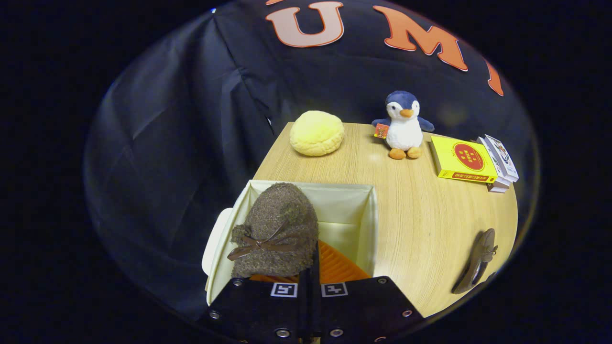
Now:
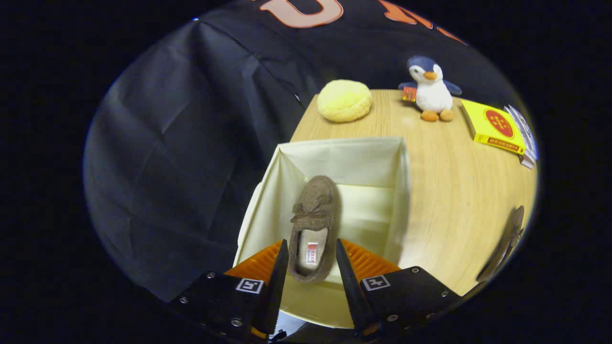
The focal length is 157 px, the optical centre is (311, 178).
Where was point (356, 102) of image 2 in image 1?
[328, 137]
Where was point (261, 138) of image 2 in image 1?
[227, 160]
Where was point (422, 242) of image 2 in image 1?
[387, 269]
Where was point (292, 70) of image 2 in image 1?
[271, 93]
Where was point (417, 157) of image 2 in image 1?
[382, 194]
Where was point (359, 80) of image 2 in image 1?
[334, 113]
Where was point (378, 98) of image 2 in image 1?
[350, 132]
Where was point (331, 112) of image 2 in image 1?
[302, 146]
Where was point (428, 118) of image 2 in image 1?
[395, 156]
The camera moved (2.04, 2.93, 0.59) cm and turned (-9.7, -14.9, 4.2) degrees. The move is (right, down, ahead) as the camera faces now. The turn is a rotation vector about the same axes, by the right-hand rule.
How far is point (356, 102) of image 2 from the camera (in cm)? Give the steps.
Match in image 1: (328, 137)
Lens distortion: too large to triangulate
Estimated depth ≈ 36.9 cm
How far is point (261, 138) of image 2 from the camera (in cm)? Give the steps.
Match in image 1: (227, 160)
Lens distortion: too large to triangulate
Estimated depth ≈ 90.6 cm
